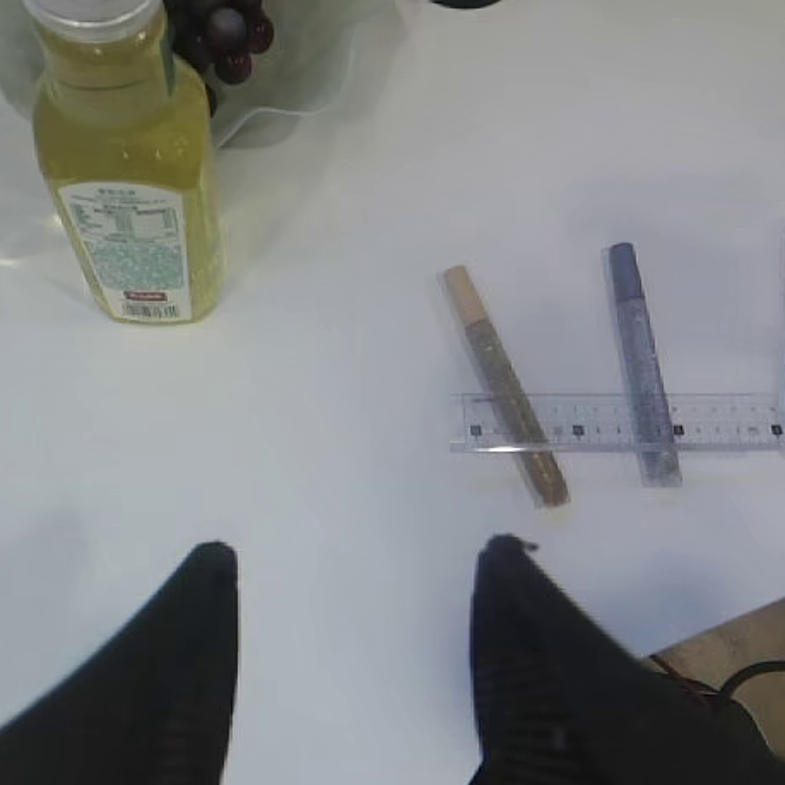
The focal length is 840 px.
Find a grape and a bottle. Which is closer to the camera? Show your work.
Grape: pixel (235, 67), depth ≈ 41.6 cm
Bottle: pixel (122, 127), depth ≈ 28.2 cm
Comparison: 28.2 < 41.6
Answer: bottle
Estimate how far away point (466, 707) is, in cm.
36.7
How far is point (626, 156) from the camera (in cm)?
47.7
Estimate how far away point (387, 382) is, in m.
0.415
